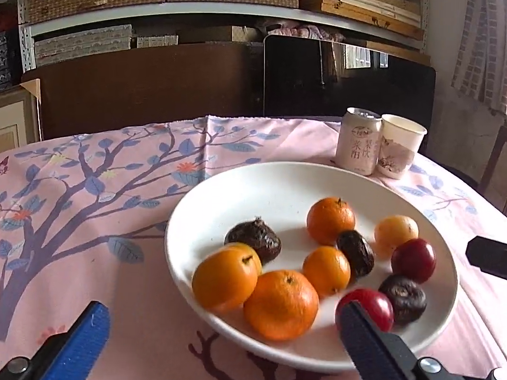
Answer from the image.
- If the gripper drifted off the orange at [225, 277] and ended up over the paper cup, which way did it drift, left or right?
- Right.
- Consider two claims. First: the paper cup is farther from the lens than the orange at [225, 277]. Second: the orange at [225, 277] is farther from the lens than the paper cup. Which one is wrong, the second claim or the first claim?
- The second claim.
- The arm nudges the orange at [225, 277] directly toward the paper cup. In which image direction does the orange at [225, 277] move, right or left?
- Right.
- Working up from the photo's lower edge, would the orange at [225, 277] be met sooner than the paper cup?
- Yes.
- If a ripple spread out evenly in all directions from the camera, which object would it pass second, the paper cup or the orange at [225, 277]?
- The paper cup.
